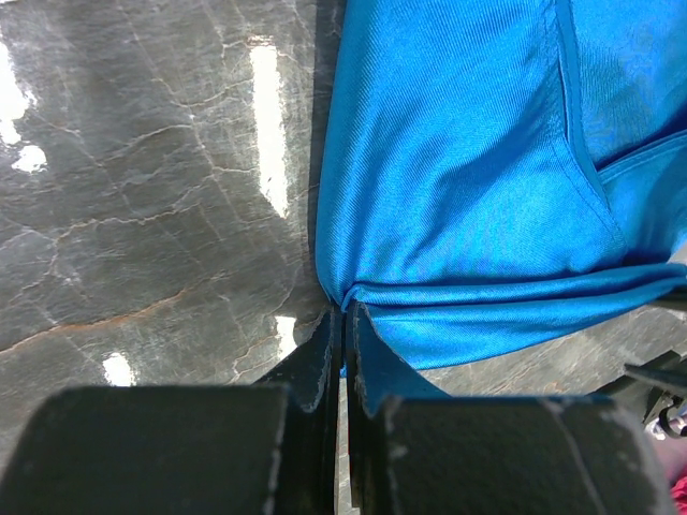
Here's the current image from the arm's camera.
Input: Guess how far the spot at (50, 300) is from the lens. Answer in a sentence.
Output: The camera sees the spot at (50, 300) at a depth of 10.5cm.
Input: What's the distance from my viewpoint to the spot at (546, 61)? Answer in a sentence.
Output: The camera's distance to the spot at (546, 61) comes out to 13.9cm.
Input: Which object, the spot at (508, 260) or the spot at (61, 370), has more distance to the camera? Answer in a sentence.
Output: When the spot at (508, 260) and the spot at (61, 370) are compared by camera distance, the farther is the spot at (508, 260).
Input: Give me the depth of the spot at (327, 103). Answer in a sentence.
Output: The spot at (327, 103) has a depth from the camera of 11.4cm.
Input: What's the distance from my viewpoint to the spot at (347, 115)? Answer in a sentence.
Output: The spot at (347, 115) sits 11.5cm from the camera.
